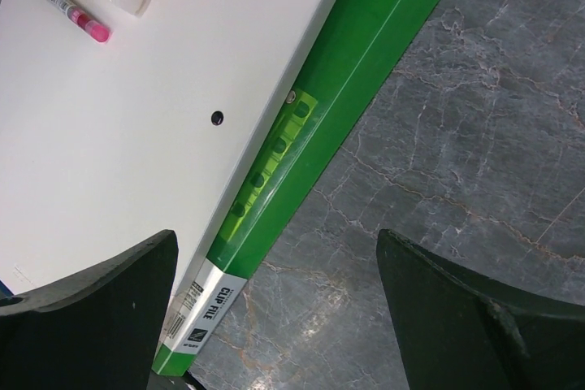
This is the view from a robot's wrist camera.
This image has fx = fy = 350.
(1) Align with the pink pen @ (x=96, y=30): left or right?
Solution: Pretty sure it's left.
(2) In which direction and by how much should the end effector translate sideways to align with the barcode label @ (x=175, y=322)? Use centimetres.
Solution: Roughly 6.8 centimetres to the left.
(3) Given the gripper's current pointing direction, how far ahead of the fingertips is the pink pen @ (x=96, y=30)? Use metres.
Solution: 0.135 metres.
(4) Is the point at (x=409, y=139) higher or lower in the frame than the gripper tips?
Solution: In the frame, the point at (x=409, y=139) appears higher than the gripper tips.
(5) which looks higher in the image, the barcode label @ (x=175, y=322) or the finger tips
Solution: The finger tips are higher in the image.
